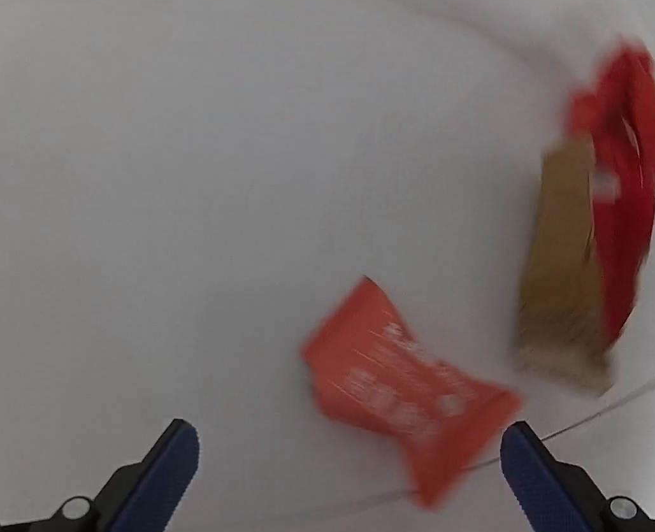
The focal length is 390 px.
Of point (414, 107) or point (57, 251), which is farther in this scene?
point (414, 107)

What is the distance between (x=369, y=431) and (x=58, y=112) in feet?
0.61

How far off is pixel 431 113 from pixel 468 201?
0.135ft

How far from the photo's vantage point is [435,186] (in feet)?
0.50

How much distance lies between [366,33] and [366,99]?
0.04 meters

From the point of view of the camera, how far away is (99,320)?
125 mm

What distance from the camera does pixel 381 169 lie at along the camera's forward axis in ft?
0.49

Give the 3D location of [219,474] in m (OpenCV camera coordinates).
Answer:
(-0.040, 0.073, 0.124)

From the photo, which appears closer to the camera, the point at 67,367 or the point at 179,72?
the point at 67,367

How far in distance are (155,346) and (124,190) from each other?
2.31 inches

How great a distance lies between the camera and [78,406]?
118 millimetres

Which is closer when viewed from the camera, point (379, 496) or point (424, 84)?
point (379, 496)

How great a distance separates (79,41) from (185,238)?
0.12m

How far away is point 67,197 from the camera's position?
0.419ft

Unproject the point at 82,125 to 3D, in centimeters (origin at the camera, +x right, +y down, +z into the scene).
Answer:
(-10.0, -6.2, 13.2)

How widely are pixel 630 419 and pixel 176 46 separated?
0.961ft

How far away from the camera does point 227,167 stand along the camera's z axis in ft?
0.46

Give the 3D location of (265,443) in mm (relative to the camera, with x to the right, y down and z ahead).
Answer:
(-23, 62, 128)

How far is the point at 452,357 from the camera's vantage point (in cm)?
14.4

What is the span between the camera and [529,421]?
0.15 m

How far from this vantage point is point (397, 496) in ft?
0.44
